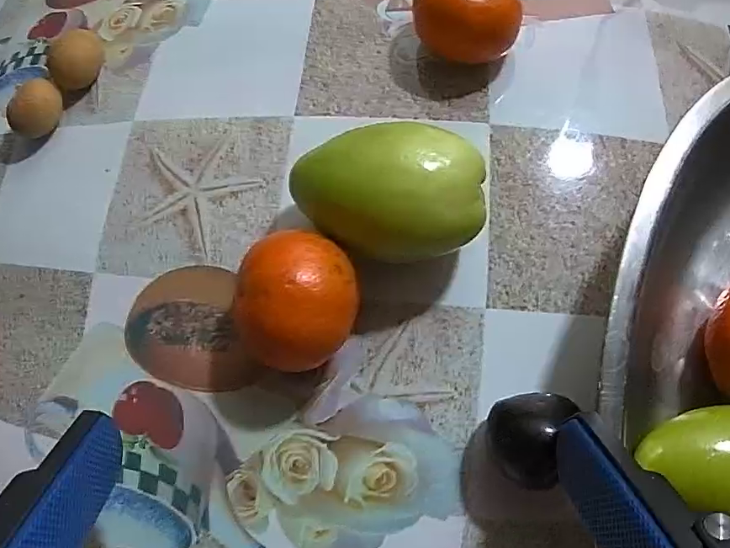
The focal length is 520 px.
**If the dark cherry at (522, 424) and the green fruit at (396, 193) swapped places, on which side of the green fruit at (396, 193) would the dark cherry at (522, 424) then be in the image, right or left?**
left

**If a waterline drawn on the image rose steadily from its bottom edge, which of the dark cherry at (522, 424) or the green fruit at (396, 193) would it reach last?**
the green fruit

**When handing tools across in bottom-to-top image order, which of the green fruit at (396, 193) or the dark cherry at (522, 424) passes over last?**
the green fruit

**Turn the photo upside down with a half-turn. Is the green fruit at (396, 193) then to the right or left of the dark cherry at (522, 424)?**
right

